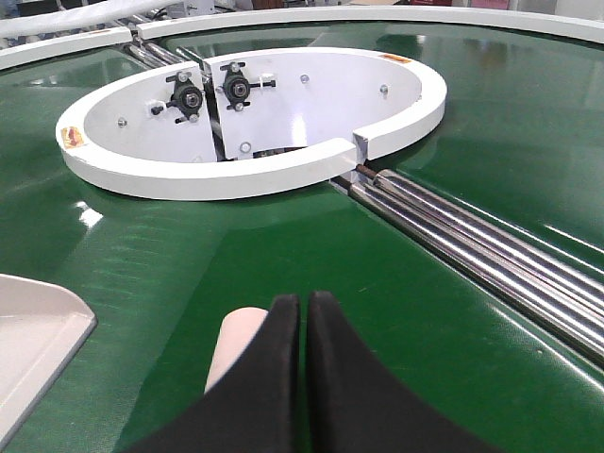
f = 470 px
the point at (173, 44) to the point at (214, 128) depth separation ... 31.2cm.
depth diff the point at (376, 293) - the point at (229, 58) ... -62.3cm.
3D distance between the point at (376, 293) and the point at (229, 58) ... 78.3cm.
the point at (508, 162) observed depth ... 62.6cm.
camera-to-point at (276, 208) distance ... 55.5cm.
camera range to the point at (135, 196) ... 59.4cm.
